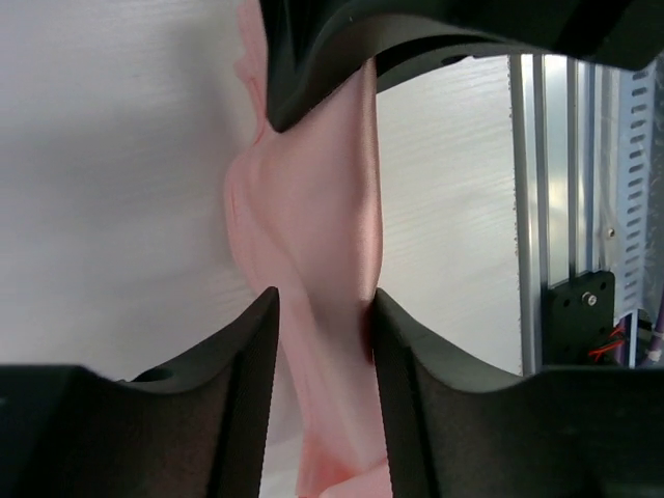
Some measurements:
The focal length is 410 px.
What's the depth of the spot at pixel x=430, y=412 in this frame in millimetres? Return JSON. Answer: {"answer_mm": 69}
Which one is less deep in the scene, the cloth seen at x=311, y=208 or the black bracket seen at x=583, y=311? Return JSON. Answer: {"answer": "cloth"}
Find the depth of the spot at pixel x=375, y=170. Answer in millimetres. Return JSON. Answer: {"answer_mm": 127}
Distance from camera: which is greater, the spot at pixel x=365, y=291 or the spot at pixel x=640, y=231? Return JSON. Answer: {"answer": "spot at pixel x=640, y=231"}
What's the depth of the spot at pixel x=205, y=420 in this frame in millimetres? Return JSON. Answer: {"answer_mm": 63}
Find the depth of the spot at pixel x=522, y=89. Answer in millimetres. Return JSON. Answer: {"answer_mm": 254}
